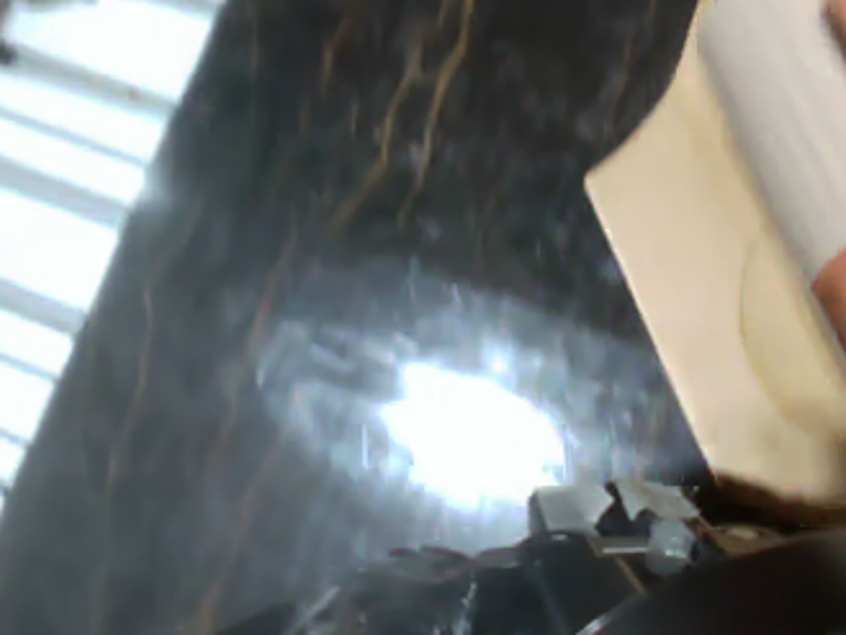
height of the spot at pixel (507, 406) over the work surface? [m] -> 0.000 metres.
